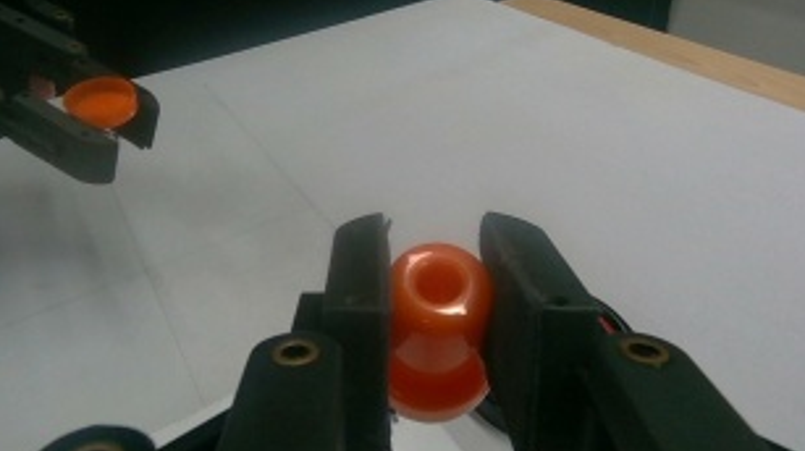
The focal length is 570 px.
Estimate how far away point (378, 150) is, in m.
0.356
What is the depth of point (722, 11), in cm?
151.9
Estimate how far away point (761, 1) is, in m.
1.443
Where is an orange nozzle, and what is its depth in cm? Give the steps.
Position in the image: (100, 98)
Edge pixels: (64, 102), (137, 102)
Size in pixels = 137 - 64 = 73 px
True size ≈ 2.7 cm
Depth = focal length · true size / size in pixels = 570 · 2.7 / 73 = 21.1 cm
